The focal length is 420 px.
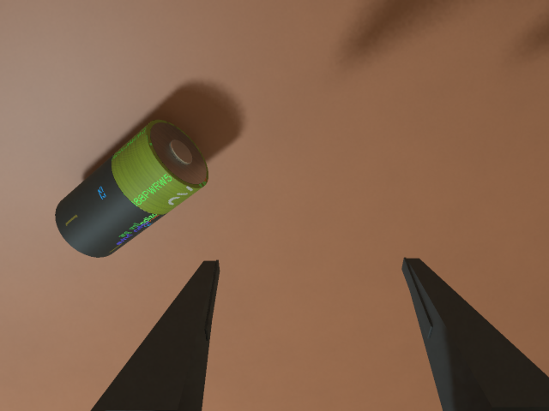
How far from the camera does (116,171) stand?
0.163 metres

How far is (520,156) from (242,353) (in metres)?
0.215

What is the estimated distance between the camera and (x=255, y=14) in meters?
0.152

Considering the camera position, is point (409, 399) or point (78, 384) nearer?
point (78, 384)

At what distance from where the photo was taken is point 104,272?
23.9 cm

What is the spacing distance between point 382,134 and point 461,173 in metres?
0.048

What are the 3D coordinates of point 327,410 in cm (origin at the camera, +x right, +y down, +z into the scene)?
(4.6, 17.9, 36.5)

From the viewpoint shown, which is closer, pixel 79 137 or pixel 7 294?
pixel 79 137

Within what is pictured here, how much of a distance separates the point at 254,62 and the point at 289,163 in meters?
0.050

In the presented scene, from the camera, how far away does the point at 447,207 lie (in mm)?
217

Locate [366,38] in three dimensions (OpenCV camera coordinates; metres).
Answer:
(0.035, -0.064, 0.159)

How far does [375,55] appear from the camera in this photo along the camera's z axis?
164 millimetres

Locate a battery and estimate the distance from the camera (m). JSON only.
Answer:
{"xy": [132, 190], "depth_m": 0.162}

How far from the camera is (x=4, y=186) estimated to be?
0.648 ft

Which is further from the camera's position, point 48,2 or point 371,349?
point 371,349

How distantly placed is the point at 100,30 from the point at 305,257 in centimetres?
14.9

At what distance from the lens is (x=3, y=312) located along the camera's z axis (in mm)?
259

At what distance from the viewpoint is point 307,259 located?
0.781ft
